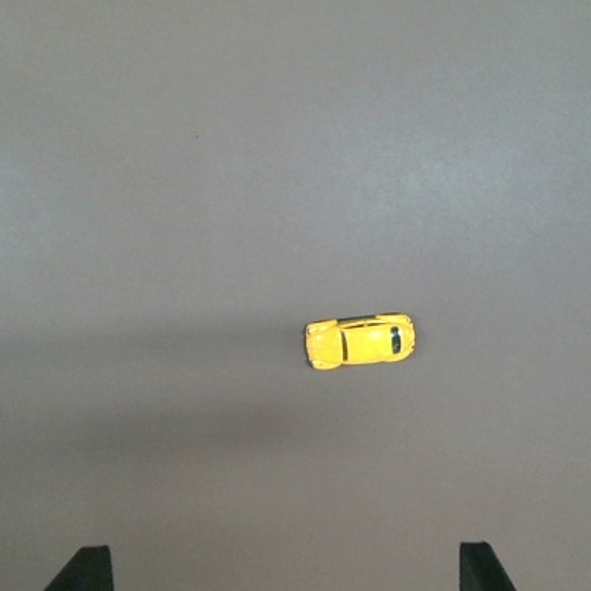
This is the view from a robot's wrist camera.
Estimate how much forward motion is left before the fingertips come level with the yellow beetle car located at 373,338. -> Around 409 millimetres.
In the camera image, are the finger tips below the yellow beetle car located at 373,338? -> Yes.
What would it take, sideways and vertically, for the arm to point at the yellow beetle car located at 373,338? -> Right: 59 millimetres, up: 11 millimetres.
